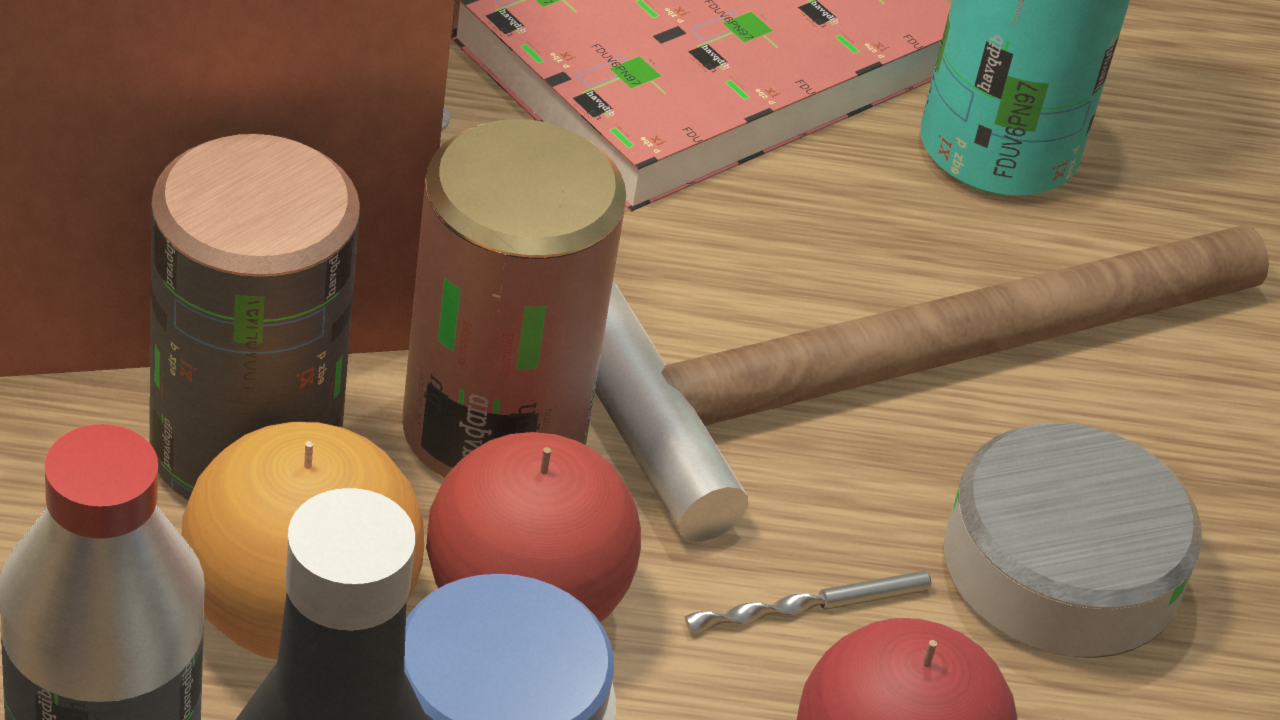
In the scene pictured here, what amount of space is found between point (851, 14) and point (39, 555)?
513 mm

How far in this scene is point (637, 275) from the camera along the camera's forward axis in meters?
1.100

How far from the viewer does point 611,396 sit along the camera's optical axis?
1.029m

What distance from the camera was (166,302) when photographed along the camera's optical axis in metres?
0.931

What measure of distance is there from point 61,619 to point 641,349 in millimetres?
300

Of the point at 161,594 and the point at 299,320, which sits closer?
the point at 161,594

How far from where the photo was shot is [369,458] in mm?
925

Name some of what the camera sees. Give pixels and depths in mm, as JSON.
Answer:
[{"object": "bottle", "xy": [102, 593], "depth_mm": 787}]

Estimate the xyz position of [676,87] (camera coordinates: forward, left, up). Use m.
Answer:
(1.146, -0.014, 0.108)

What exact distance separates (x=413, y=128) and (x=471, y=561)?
15.4cm

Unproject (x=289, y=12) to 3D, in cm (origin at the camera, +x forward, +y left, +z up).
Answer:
(93.4, 11.3, 11.2)

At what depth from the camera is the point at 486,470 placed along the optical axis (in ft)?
3.071

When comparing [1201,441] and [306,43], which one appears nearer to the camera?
[306,43]

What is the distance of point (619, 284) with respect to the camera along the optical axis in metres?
1.096

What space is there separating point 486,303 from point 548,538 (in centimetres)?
8.1

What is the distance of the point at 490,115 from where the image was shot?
45.49 inches

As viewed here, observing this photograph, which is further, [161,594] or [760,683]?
[760,683]

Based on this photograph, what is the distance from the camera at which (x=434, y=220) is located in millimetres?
940
